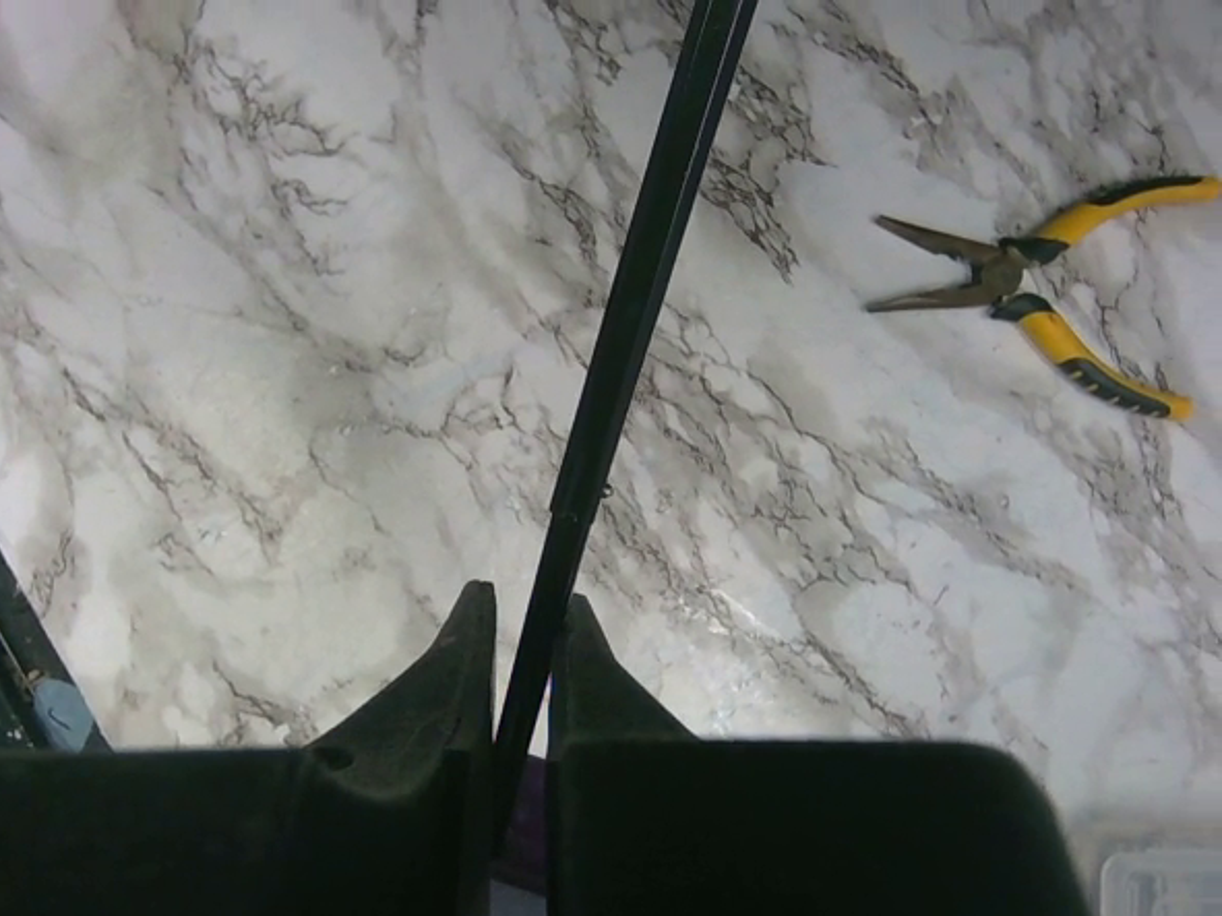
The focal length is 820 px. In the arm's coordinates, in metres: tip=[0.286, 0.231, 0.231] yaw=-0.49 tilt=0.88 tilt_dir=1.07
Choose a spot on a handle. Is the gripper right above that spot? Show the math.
Handle: pixel (1030, 311)
Going straight down, the gripper lands at: (550, 548)
Error right in the image ≈ 0.218 m
Error up in the image ≈ 0.104 m
Image right, in the arm's axes = (cos(yaw), sin(yaw)) = (cos(-0.49), sin(-0.49)) = (0.882, -0.471)
Image up, in the arm's axes = (-sin(yaw), cos(yaw)) = (0.471, 0.882)
Move = error right × image right + error up × image up = 0.218 × (0.882, -0.471) + 0.104 × (0.471, 0.882) = (0.241, -0.011) m
Target = tip + move = (0.286, 0.231) + (0.241, -0.011) = (0.527, 0.220) m
Length of the move = √(0.241² + (-0.011)²) = 0.241 m
Lined up (within 0.02 m)? 0.241 ≥ 0.02, so no
